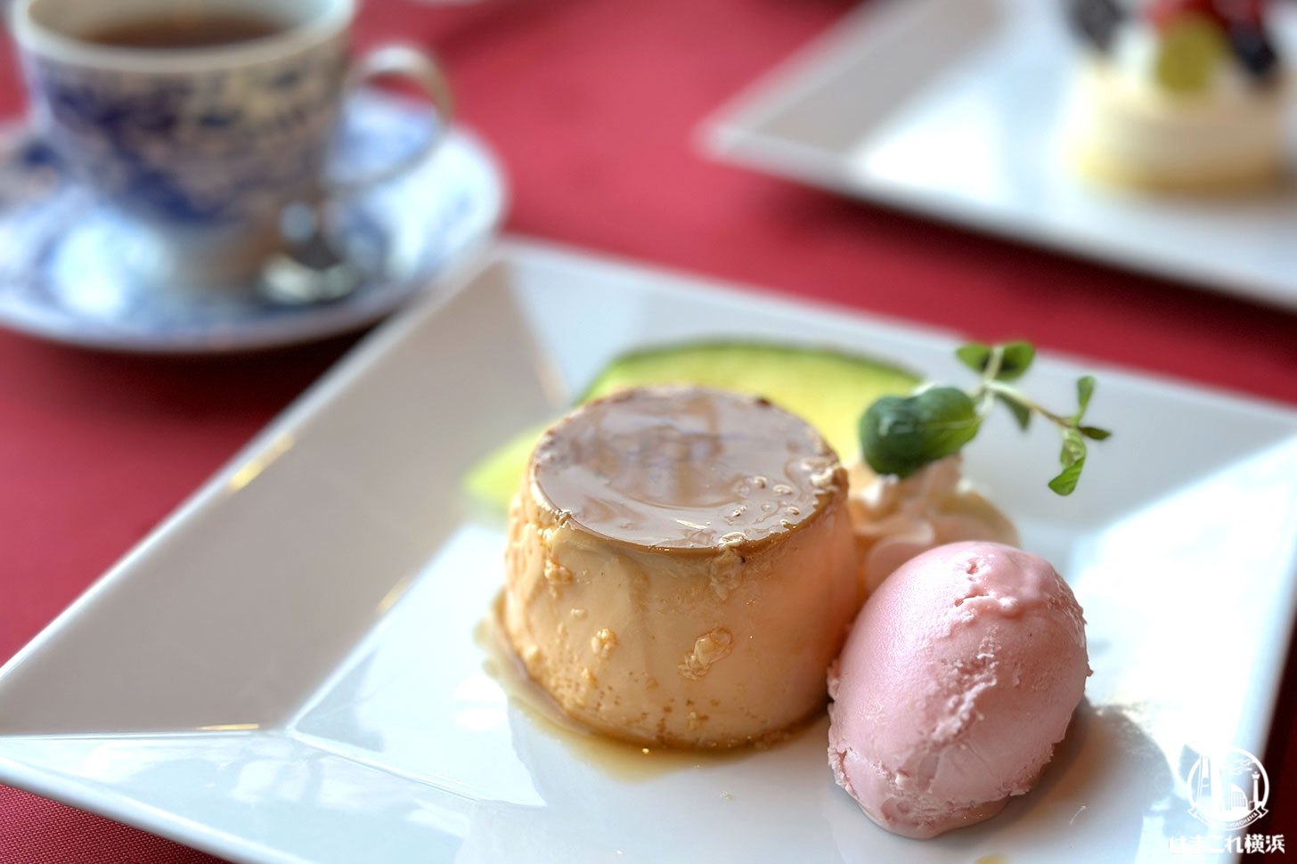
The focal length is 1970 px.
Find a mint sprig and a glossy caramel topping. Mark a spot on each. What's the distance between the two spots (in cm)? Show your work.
Mint sprig: pixel (966, 411), depth ≈ 36.9 cm
Glossy caramel topping: pixel (685, 468), depth ≈ 36.3 cm
Offset in the image plane ≈ 5.4 cm
Depth offset = 36.9 − 36.3 = 0.6 cm
Straight-line distance = √(offset in the image plane² + depth offset²) = √(5.4² + 0.6²) = 5.4 cm
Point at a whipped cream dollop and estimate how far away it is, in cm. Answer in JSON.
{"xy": [917, 517], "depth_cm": 37.7}
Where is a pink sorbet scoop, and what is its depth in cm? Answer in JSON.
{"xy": [956, 688], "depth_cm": 32.9}
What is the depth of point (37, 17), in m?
0.463
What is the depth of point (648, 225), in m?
0.534
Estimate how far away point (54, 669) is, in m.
0.335
